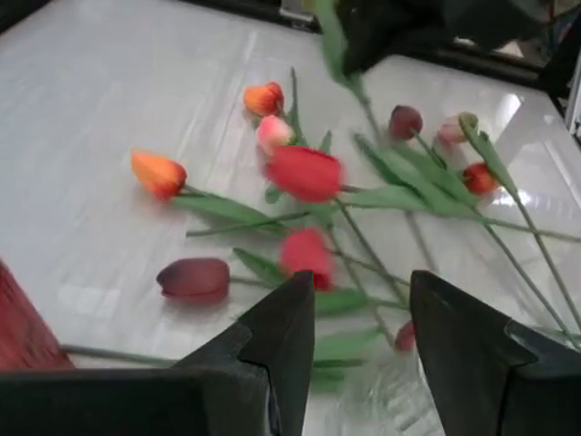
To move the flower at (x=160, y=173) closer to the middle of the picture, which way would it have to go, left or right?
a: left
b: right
b
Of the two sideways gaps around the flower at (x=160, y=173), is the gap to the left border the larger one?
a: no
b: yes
a
